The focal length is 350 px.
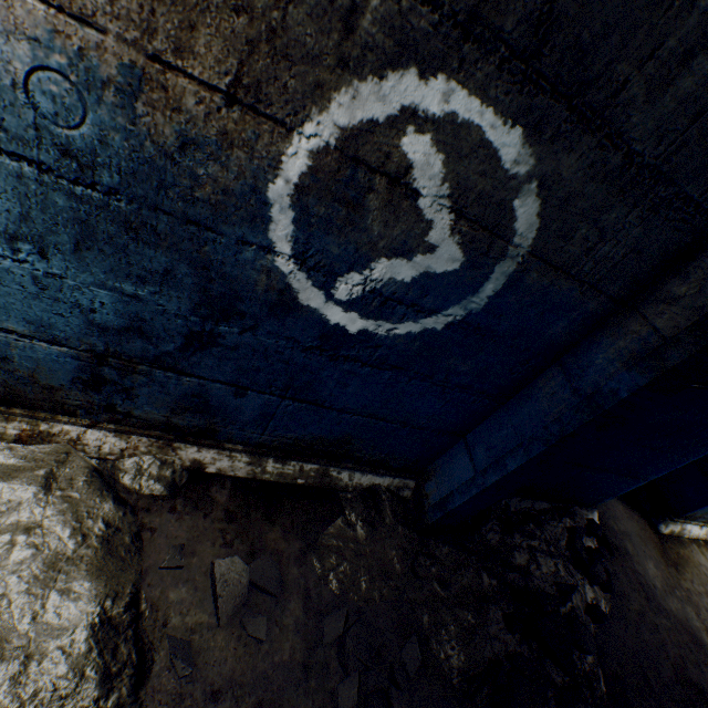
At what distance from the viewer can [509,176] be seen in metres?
0.98

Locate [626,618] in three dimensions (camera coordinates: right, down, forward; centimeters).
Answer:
(186, 181, 242)

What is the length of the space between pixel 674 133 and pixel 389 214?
77 centimetres

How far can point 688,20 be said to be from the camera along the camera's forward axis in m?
0.77

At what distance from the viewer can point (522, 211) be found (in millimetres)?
1054

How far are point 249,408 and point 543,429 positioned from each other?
128 cm

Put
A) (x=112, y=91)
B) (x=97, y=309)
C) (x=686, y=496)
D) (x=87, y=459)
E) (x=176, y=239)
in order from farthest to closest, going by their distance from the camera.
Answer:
(x=686, y=496) > (x=87, y=459) > (x=97, y=309) > (x=176, y=239) > (x=112, y=91)

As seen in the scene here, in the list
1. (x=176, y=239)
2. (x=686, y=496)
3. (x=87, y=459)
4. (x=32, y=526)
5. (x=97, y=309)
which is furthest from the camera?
(x=686, y=496)

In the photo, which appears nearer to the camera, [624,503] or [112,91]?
[112,91]

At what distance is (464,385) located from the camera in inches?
63.6

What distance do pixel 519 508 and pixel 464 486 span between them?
1.08 metres

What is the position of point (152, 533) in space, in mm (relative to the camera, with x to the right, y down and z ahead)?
(-871, 776, 1527)

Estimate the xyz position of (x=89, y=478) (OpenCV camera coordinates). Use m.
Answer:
(-1.10, 0.51, 1.46)

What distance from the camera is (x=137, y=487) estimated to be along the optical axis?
1.61 metres

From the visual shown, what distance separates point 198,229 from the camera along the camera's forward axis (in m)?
1.01

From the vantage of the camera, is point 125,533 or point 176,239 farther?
point 125,533

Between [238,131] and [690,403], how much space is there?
2457 mm

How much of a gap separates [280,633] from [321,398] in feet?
3.27

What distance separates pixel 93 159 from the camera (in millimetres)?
865

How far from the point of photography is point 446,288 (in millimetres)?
1226

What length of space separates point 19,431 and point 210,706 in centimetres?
131

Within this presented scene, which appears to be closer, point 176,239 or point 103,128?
point 103,128

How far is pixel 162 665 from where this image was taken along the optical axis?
4.19 feet
